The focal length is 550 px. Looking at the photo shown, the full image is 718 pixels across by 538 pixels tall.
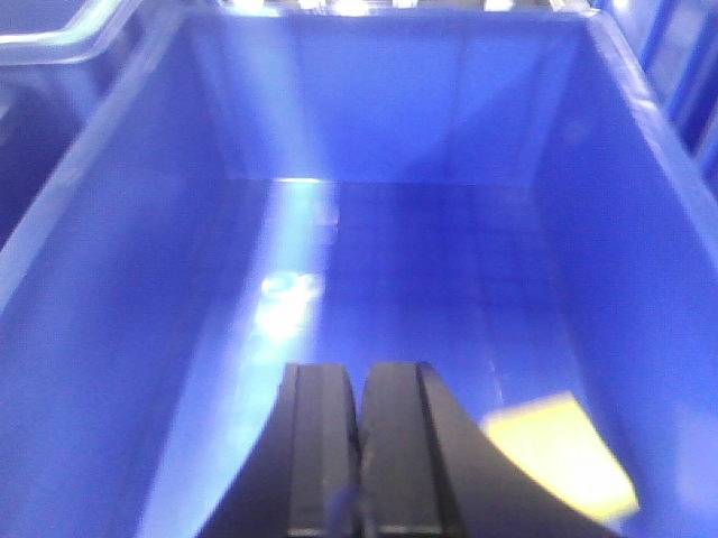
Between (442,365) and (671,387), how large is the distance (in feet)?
0.505

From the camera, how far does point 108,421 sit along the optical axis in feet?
1.088

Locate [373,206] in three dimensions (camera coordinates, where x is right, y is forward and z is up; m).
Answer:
(0.014, 0.546, 0.044)

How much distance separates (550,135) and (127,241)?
1.223 ft

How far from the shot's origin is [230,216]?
0.532 meters

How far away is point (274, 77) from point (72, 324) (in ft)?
0.953

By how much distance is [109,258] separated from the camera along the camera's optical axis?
0.334 meters

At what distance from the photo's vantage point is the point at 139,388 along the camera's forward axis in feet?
1.214

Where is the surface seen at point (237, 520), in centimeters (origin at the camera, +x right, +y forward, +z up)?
(-1.5, 6.9, -3.3)

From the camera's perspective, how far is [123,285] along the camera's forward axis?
0.353m

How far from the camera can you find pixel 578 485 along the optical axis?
294 mm

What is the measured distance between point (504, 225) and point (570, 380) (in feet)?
0.560

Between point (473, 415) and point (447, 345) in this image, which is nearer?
point (473, 415)

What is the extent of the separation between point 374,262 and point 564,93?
0.720 ft

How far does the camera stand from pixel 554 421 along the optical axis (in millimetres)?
320

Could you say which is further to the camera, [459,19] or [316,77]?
[316,77]

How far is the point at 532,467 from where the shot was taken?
1.017 feet

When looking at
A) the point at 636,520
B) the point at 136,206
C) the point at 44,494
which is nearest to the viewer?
the point at 44,494

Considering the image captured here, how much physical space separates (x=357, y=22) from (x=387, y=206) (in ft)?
0.558

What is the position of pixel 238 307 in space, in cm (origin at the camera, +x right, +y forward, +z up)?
(-9.7, 45.1, -4.6)

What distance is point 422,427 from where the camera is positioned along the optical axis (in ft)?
0.305

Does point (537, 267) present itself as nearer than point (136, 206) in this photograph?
No

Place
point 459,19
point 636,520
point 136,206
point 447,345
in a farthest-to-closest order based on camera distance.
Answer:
1. point 459,19
2. point 447,345
3. point 136,206
4. point 636,520
